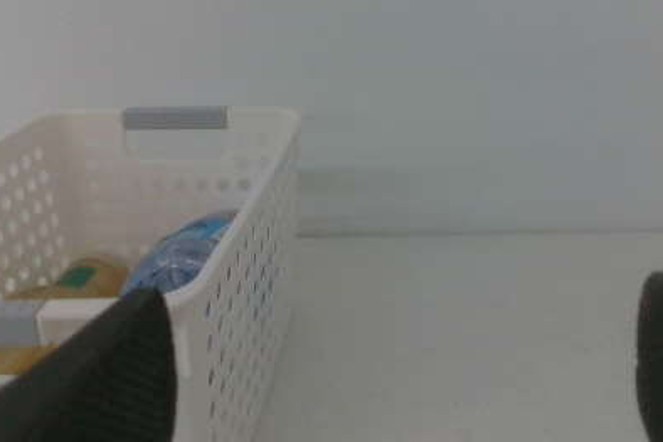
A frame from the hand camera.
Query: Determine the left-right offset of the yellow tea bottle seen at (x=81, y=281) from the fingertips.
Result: left by 19.8 centimetres
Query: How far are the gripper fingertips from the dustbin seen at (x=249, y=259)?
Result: 26.3 centimetres
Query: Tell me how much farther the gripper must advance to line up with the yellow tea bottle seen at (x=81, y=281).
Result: 32.8 centimetres
